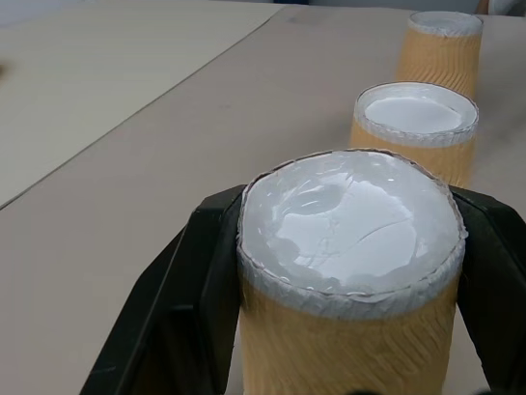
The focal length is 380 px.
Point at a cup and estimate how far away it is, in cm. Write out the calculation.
Pixel: (352, 235)
Edge pixels: (241, 276), (457, 276)
Span in pixels = 457 - 241 = 216 px
Actual span ~ 4.4 cm
Depth = focal length * actual span / span in pixels = 380 * 4.4 / 216 = 7.7 cm
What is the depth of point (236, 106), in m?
0.351
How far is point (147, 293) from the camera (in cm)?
6.4
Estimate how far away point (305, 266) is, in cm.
7.4
